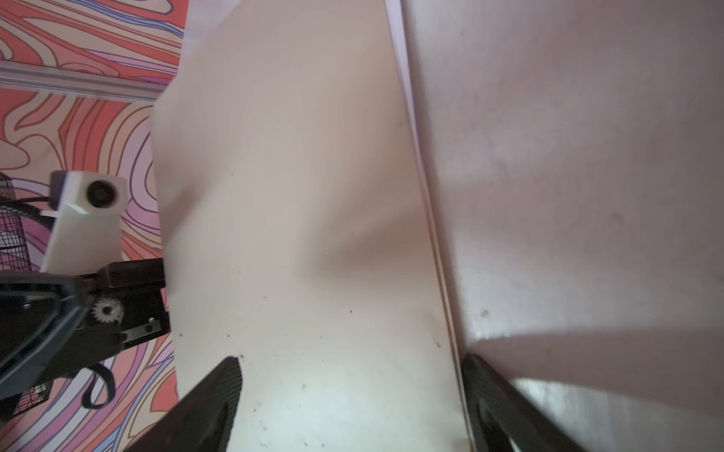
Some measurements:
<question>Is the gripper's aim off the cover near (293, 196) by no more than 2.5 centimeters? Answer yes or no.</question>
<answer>No</answer>
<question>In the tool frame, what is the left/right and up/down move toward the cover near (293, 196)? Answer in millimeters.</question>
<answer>Left 28 millimeters and up 40 millimeters</answer>
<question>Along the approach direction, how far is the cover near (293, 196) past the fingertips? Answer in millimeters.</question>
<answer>63 millimeters</answer>
